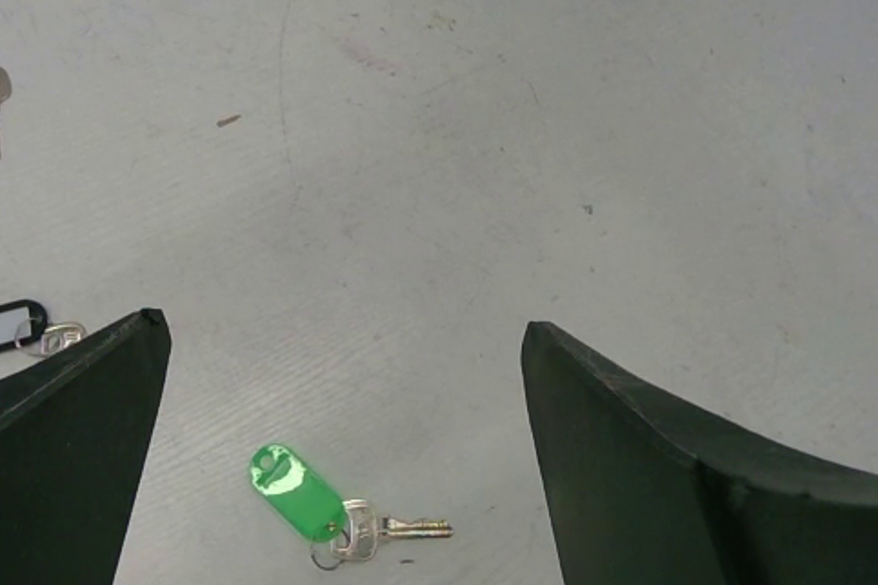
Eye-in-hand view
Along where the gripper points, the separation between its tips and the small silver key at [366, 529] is 1.9 cm.
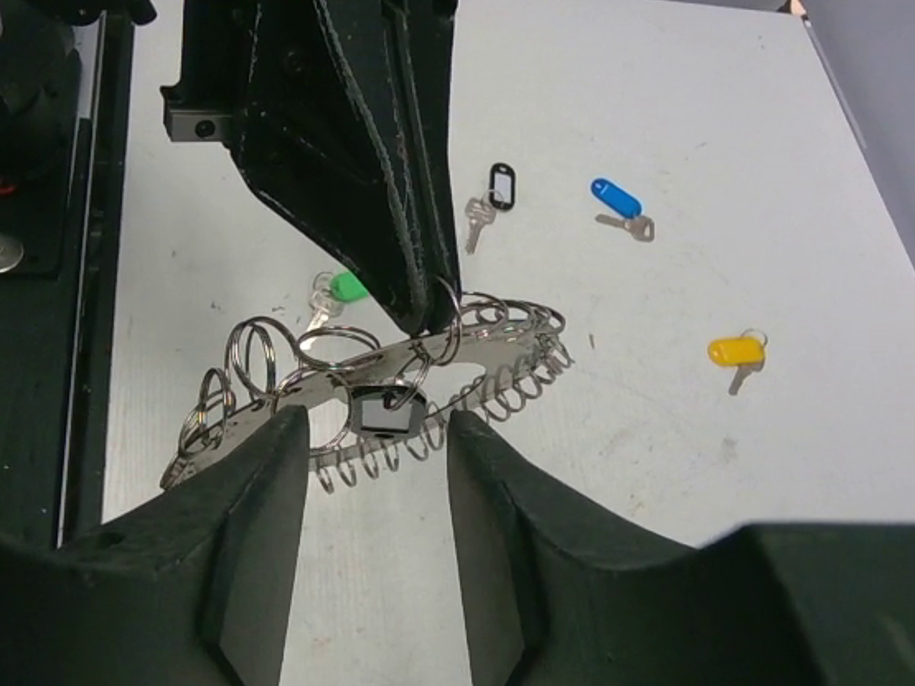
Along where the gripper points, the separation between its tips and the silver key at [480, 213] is 33.8 cm.
